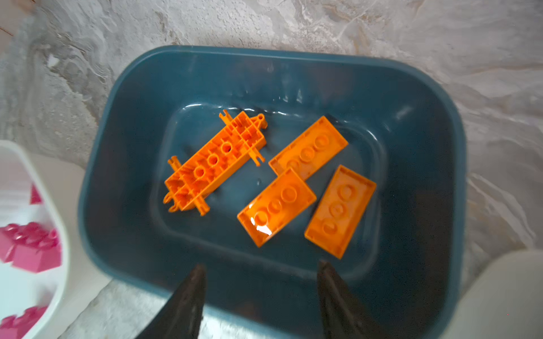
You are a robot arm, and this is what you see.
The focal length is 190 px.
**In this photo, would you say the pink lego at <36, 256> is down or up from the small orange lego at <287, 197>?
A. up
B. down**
B

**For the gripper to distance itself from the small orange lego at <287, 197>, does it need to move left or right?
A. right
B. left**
B

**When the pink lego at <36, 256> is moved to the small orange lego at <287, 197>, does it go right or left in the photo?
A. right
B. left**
A

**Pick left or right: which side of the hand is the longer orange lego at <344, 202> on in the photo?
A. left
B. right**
B

